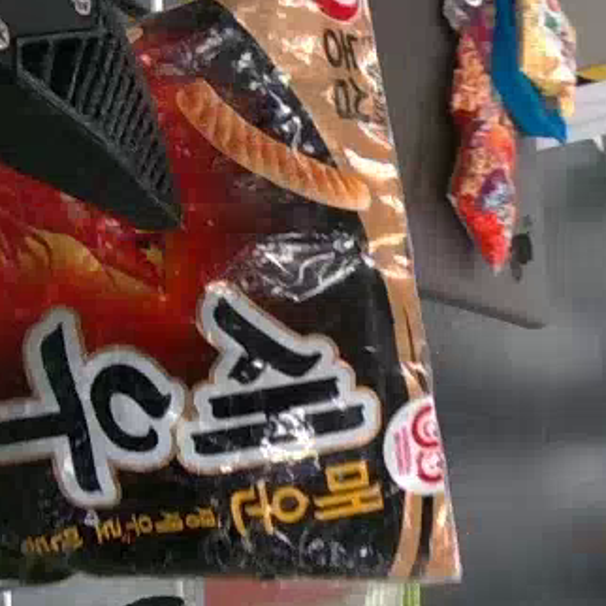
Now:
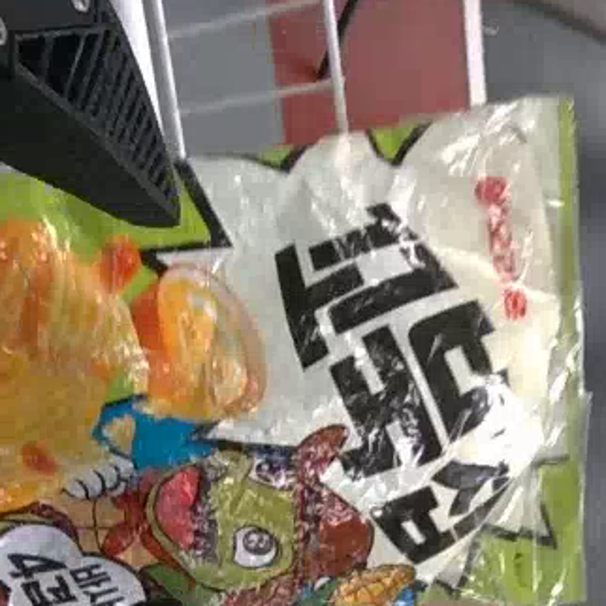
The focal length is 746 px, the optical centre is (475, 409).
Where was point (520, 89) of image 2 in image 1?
[434, 337]
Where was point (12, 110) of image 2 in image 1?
on the gripper
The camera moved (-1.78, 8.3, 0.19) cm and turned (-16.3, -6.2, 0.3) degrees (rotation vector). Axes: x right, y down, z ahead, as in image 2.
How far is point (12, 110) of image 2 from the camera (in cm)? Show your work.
Same point in image 1: it moves with the camera, so can't triangulate
Depth: about 12.1 cm
